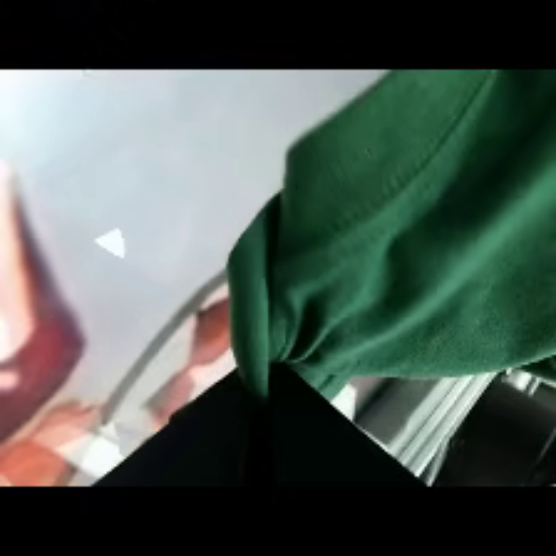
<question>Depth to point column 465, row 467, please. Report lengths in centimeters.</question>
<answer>58.0 cm.</answer>
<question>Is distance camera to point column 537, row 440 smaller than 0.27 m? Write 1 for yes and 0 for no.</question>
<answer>0</answer>
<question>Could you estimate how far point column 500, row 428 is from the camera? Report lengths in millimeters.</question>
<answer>547 mm.</answer>
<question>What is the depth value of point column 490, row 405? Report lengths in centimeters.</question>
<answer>56.0 cm.</answer>
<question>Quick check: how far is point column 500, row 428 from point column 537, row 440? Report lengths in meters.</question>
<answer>0.032 m.</answer>
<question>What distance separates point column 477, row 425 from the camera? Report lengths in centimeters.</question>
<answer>55.4 cm.</answer>
